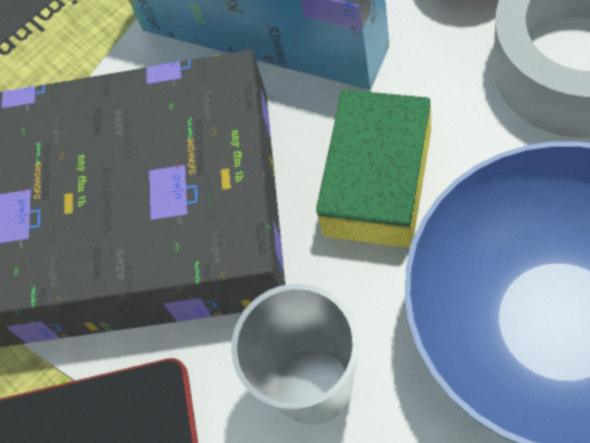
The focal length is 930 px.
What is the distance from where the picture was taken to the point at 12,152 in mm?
575

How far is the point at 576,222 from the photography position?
547 mm

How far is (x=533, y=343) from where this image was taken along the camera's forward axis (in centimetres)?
53.0

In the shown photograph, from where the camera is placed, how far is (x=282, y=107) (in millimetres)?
626

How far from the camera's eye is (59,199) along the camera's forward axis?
555 millimetres

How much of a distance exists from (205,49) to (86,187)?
156 millimetres

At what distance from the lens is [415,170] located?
550mm

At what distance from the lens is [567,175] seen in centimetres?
53.8

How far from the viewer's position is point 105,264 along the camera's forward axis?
20.95 inches

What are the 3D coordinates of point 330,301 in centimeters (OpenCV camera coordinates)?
(1.8, 4.1, 48.2)

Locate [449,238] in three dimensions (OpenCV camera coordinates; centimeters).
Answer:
(8.9, 1.0, 53.6)

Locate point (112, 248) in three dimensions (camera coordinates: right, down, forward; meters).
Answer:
(-0.105, 0.016, 0.536)

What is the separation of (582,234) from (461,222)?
0.240ft

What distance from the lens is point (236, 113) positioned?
56.3 centimetres
